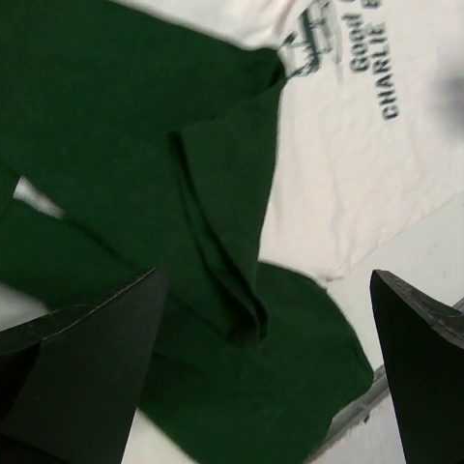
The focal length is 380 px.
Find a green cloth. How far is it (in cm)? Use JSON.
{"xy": [135, 118], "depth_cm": 24.7}
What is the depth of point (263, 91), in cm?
31.0
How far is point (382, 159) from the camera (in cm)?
43.0
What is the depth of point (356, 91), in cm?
39.7
